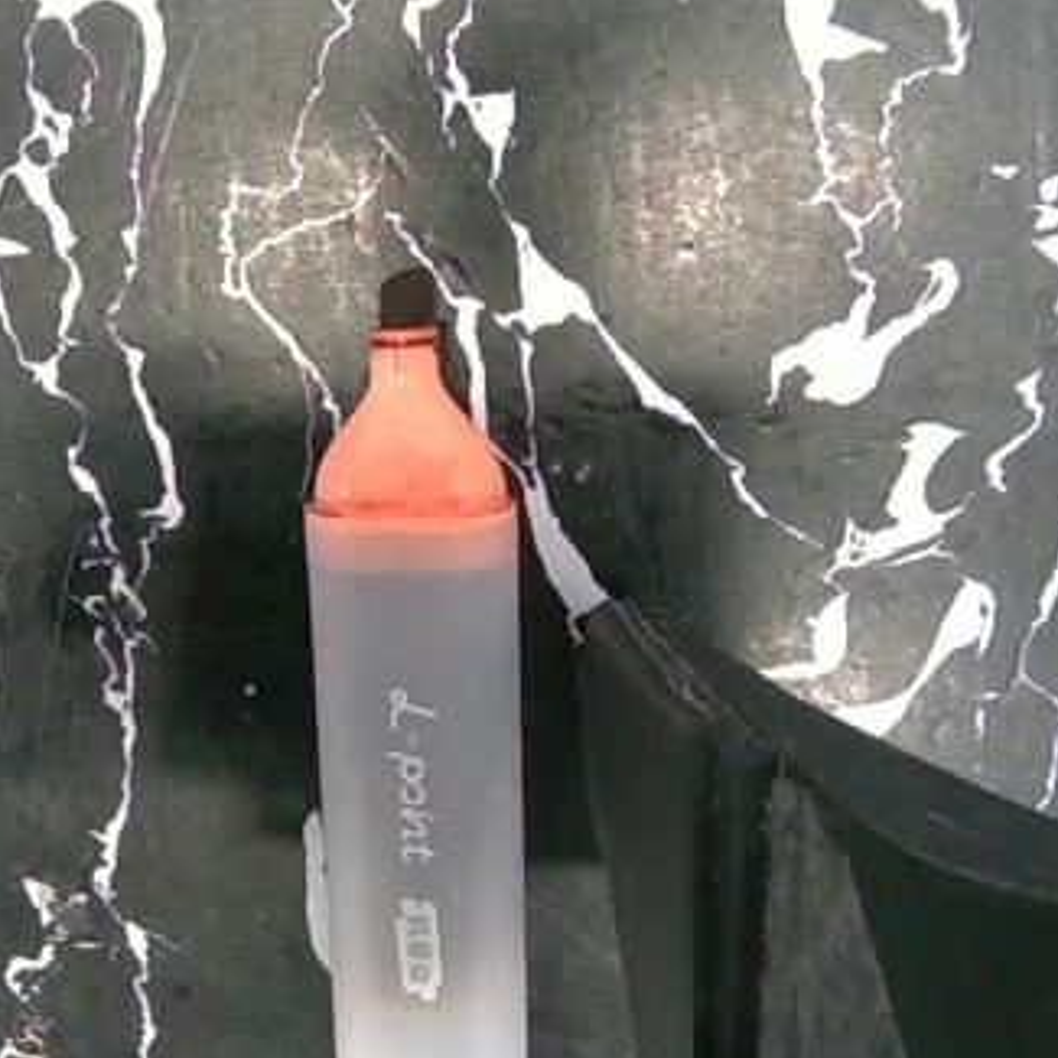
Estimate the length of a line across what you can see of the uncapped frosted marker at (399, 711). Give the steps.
Actual size ≈ 2.3 cm
Endpoints: (317, 713), (519, 709)
Size in the image = √((519 - 317)² + (713 - 709)²) = 202 px
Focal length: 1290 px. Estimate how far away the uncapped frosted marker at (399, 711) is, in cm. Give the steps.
Distance = focal length · actual size / size in the image = 1290 · 2.3 / 202 = 14.7 cm
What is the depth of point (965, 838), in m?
0.08
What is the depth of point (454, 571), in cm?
13.9
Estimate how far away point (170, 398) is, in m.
0.15
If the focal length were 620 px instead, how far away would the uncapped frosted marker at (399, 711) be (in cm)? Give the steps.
Distance = focal length · actual size / size in the image = 620 · 2.3 / 202 = 7.1 cm
